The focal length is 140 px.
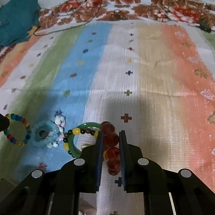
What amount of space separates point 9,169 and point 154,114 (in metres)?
0.318

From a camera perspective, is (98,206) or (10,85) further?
(10,85)

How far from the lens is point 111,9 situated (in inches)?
23.37

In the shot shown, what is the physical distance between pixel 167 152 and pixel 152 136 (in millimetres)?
39

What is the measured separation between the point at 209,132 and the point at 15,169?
0.392m

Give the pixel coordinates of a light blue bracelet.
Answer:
(46,133)

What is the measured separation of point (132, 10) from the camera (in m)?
0.557

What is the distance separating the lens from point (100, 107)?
0.895 feet

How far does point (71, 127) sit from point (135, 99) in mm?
137

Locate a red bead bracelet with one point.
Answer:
(111, 151)

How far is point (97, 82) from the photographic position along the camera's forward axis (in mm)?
315

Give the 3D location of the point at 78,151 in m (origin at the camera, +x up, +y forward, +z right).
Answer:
(-0.077, 0.228, -0.051)

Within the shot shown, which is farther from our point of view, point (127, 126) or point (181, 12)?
point (181, 12)

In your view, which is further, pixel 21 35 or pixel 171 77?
pixel 21 35

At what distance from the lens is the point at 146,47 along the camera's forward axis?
14.83 inches

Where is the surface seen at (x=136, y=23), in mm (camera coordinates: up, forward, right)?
(348, 489, 118)

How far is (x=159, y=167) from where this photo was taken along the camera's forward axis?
0.239 ft

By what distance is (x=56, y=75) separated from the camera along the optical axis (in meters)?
0.357

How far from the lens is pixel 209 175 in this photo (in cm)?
16.6
